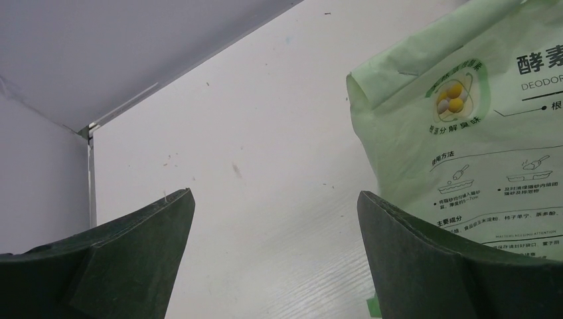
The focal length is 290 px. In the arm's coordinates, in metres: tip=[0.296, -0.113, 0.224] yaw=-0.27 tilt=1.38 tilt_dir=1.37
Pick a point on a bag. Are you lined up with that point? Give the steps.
Bag: pixel (456, 96)
Spot straight below the gripper: (345, 259)
Error right in the picture ≈ 0.103 m
Error up in the picture ≈ 0.063 m
Picture right, in the arm's axes = (cos(yaw), sin(yaw)) = (cos(-0.27), sin(-0.27)) = (0.964, -0.267)
Picture up, in the arm's axes = (-sin(yaw), cos(yaw)) = (0.267, 0.964)
Move = error right × picture right + error up × picture up = 0.103 × (0.964, -0.267) + 0.063 × (0.267, 0.964) = (0.116, 0.033) m
Goal = tip + move = (0.296, -0.113) + (0.116, 0.033) = (0.412, -0.080) m
Distance to move = √(0.116² + 0.033²) = 0.121 m
Lined up (within 0.02 m)? 0.121 ≥ 0.02, so no
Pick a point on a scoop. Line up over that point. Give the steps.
Scoop: pixel (536, 163)
Spot straight below the gripper: (345, 259)
Error right in the picture ≈ 0.149 m
Error up in the picture ≈ 0.032 m
Picture right, in the arm's axes = (cos(yaw), sin(yaw)) = (cos(-0.27), sin(-0.27)) = (0.964, -0.267)
Picture up, in the arm's axes = (-sin(yaw), cos(yaw)) = (0.267, 0.964)
Move = error right × picture right + error up × picture up = 0.149 × (0.964, -0.267) + 0.032 × (0.267, 0.964) = (0.152, -0.009) m
Goal = tip + move = (0.296, -0.113) + (0.152, -0.009) = (0.448, -0.122) m
Distance to move = √(0.152² + (-0.009)²) = 0.152 m
Lined up before moving (within 0.02 m)? 0.152 ≥ 0.02, so no
